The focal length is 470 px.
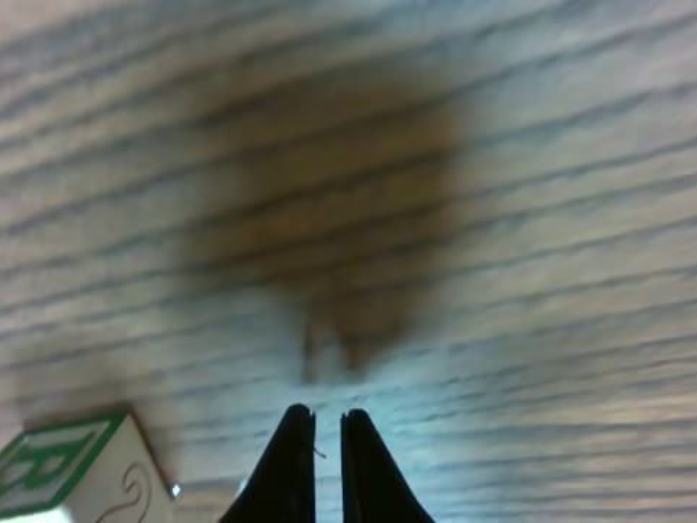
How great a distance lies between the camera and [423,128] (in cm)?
9.0

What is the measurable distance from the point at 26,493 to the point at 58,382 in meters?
0.025

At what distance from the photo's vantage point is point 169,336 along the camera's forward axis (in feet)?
0.344

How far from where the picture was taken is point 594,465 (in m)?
0.114

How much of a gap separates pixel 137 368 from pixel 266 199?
0.051 metres

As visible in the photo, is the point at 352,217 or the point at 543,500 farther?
the point at 543,500

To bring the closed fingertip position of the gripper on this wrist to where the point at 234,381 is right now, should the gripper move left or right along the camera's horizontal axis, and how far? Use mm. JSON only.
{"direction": "left", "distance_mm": 25}

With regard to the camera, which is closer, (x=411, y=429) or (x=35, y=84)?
(x=35, y=84)

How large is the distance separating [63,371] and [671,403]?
14.1cm

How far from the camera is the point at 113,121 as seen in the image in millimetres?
90

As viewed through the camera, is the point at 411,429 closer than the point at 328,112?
No

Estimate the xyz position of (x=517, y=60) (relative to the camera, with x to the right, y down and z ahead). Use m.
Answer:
(0.031, -0.037, 0.086)

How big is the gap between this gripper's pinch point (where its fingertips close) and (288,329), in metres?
0.025

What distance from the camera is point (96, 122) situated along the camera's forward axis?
0.297 feet

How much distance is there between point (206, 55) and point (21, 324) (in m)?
0.073

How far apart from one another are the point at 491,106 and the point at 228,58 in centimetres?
5.0

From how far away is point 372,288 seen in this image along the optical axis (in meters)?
0.100

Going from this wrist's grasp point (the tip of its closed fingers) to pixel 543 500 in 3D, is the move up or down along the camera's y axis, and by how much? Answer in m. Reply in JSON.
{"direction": "down", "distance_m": 0.025}

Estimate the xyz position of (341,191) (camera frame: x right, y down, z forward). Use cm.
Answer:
(-0.1, -1.4, 9.4)

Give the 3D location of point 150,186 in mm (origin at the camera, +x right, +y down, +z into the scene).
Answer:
(-40, -15, 94)

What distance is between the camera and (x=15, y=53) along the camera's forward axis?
87 mm

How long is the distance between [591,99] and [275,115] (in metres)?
0.060

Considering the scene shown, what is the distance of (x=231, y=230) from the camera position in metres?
0.097

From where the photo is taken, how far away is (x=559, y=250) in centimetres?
9.7

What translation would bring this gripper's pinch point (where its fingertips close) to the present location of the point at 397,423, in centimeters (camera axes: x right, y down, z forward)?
(1.3, 0.4, 1.6)
